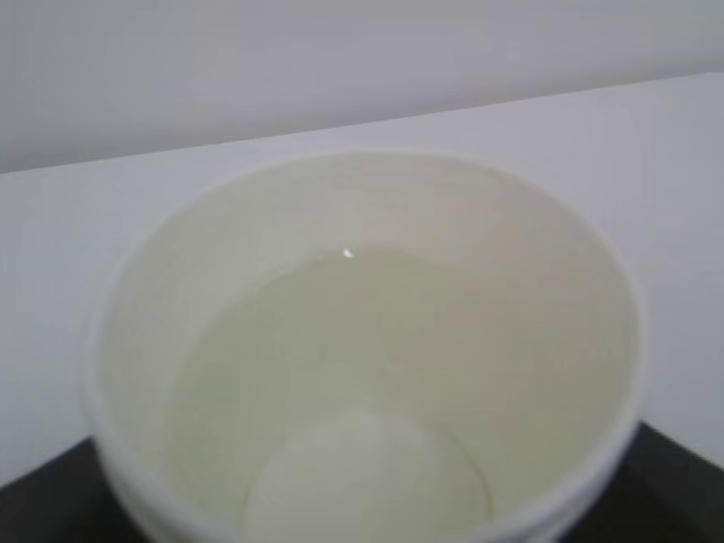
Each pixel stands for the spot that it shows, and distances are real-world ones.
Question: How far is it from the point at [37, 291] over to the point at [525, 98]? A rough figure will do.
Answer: 30 cm

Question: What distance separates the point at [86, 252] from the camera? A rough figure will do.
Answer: 22 cm

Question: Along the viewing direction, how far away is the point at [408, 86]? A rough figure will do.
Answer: 36 cm

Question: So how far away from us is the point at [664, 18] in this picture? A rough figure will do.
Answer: 39 cm

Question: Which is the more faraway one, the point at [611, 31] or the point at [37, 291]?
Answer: the point at [611, 31]

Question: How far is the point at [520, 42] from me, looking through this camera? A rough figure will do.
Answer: 37 cm

